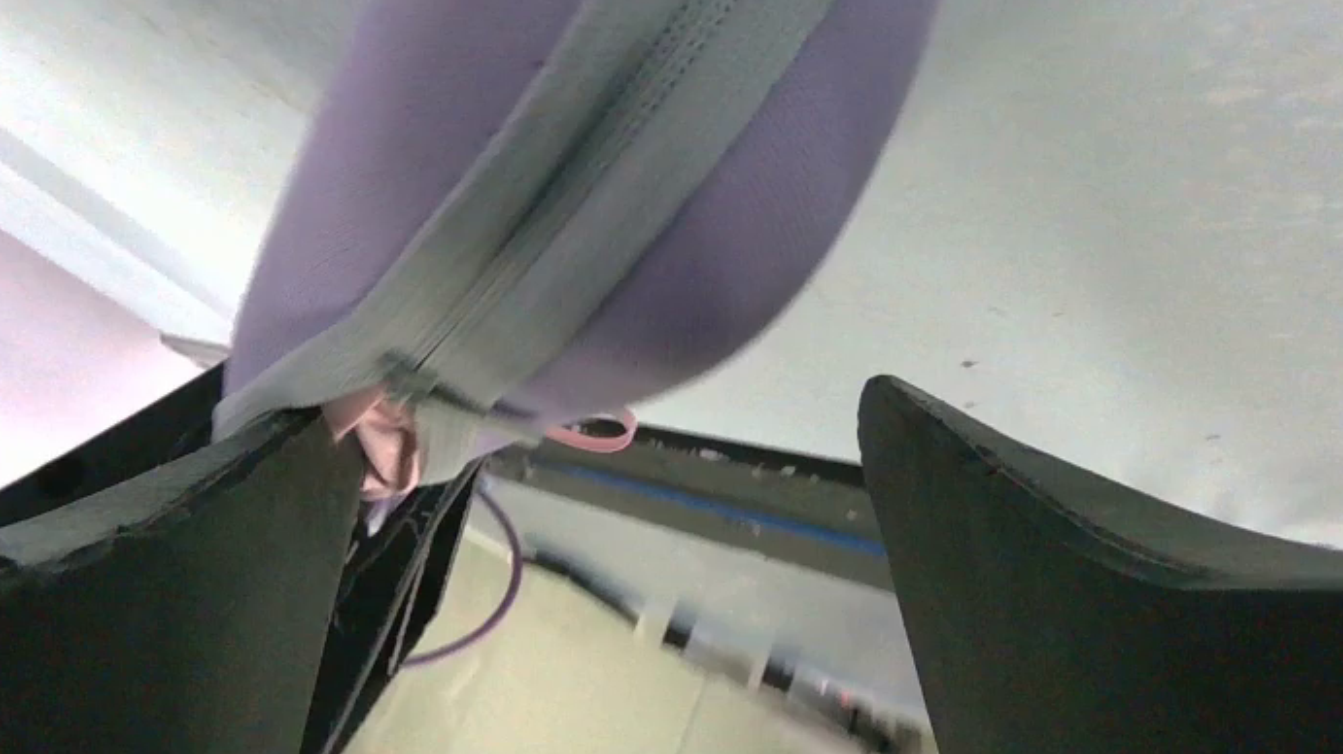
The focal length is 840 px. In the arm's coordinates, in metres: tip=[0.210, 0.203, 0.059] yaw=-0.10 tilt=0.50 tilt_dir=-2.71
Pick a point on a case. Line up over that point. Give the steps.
Case: at (428, 156)
Spot straight below the gripper: (721, 173)
Offset right in the picture ≈ -0.026 m
Offset up in the picture ≈ 0.054 m
Picture right, in the arm's axes = (cos(yaw), sin(yaw)) = (cos(-0.10), sin(-0.10)) = (0.995, -0.100)
Picture up, in the arm's axes = (-sin(yaw), cos(yaw)) = (0.100, 0.995)
Move = offset right × picture right + offset up × picture up = -0.026 × (0.995, -0.100) + 0.054 × (0.100, 0.995) = (-0.020, 0.056) m
Goal = tip + move = (0.210, 0.203) + (-0.020, 0.056) = (0.190, 0.259) m
Distance to move = √((-0.020)² + 0.056²) = 0.059 m
Already lined up (within 0.02 m)? 0.059 ≥ 0.02, so no
